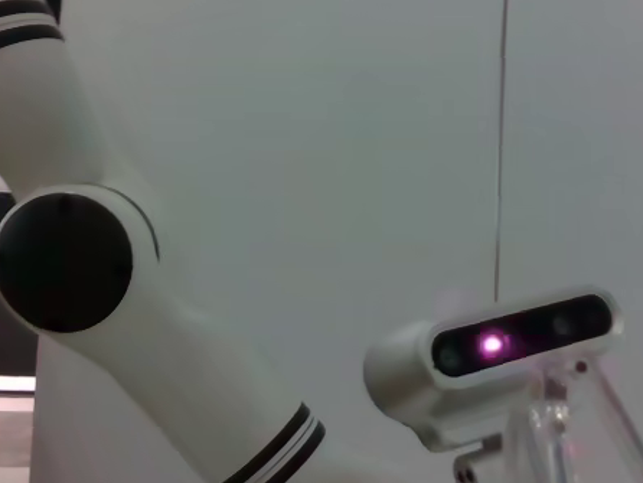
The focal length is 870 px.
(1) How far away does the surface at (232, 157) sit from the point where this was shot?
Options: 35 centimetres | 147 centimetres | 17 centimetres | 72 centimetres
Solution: 72 centimetres
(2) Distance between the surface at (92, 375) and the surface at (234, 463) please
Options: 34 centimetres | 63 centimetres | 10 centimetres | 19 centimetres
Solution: 34 centimetres
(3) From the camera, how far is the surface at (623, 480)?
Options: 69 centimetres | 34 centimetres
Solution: 69 centimetres
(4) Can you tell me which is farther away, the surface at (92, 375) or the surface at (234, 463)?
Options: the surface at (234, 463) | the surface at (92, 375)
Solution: the surface at (92, 375)
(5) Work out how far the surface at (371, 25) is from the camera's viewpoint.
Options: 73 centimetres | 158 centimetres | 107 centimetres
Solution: 73 centimetres
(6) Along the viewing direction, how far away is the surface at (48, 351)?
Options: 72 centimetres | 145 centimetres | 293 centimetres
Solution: 72 centimetres
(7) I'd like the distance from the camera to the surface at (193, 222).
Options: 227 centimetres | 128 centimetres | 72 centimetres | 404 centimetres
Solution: 72 centimetres
